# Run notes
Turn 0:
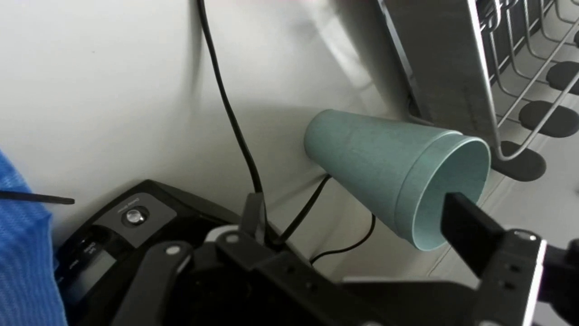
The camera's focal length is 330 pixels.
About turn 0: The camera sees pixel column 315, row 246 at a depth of 40.9 cm.
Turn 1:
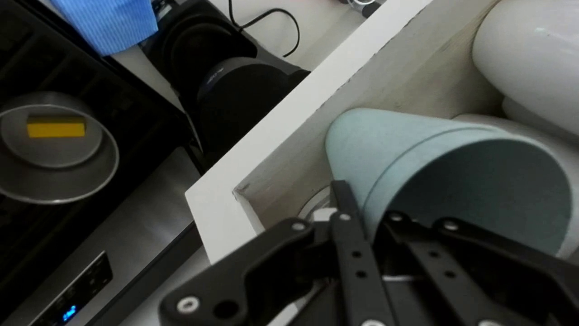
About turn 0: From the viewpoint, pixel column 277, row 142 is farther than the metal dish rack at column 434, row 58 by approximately 6.2 cm.
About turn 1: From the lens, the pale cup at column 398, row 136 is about 15.0 cm away.
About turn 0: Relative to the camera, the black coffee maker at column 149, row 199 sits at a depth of 24.2 cm.
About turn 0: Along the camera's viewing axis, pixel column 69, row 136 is 21.8 cm out.
